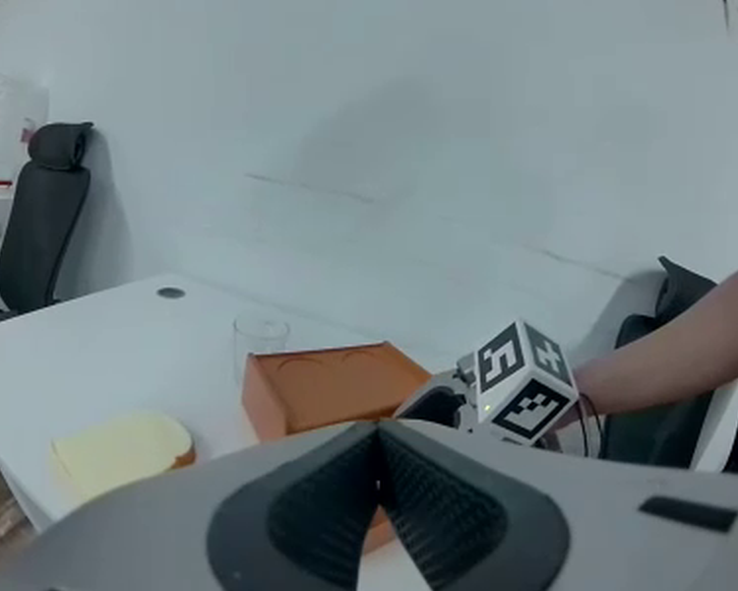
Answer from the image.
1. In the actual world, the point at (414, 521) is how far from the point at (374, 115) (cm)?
69.5 cm
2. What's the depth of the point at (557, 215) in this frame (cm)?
59.6 cm
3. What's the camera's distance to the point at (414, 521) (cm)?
8.6 cm
